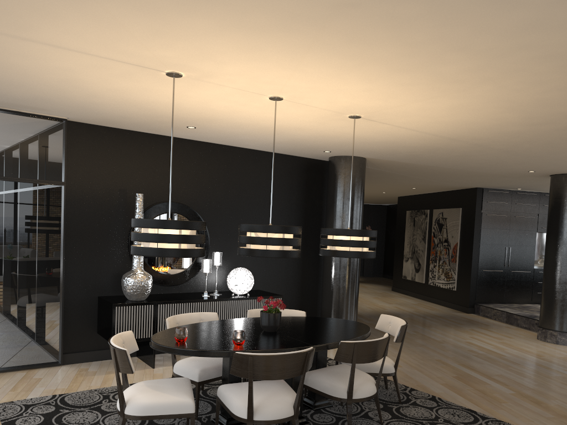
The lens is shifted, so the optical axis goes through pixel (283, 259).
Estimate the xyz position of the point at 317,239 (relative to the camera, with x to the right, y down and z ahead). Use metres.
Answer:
(0.53, -0.30, 7.56)

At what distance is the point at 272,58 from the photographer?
123 inches

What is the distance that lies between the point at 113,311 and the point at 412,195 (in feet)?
32.4

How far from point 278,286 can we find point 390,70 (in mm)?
4361

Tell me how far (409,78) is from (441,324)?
6.61m

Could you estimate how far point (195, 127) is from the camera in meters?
5.44

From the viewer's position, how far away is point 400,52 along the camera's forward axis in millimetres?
2920

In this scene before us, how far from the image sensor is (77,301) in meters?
5.58

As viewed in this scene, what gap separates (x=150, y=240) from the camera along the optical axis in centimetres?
337

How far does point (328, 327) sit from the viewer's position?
449 cm

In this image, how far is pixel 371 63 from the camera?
3.15 m

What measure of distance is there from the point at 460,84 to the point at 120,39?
231cm

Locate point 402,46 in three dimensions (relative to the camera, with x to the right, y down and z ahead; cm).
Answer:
(69, -123, 283)

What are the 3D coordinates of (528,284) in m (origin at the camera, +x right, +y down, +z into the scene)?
(5.47, 0.55, 10.91)

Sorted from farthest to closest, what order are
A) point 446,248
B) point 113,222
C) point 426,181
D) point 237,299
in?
point 446,248 → point 426,181 → point 237,299 → point 113,222

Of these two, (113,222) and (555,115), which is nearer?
(555,115)

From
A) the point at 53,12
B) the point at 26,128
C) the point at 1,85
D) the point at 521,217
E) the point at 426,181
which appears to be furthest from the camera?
the point at 521,217

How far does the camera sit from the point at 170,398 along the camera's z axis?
342 centimetres

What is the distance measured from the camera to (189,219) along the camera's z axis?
20.6 ft

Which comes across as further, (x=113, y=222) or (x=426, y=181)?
(x=426, y=181)

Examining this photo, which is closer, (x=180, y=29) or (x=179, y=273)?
(x=180, y=29)

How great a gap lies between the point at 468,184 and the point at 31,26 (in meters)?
8.92

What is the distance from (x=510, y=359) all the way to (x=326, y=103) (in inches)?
183
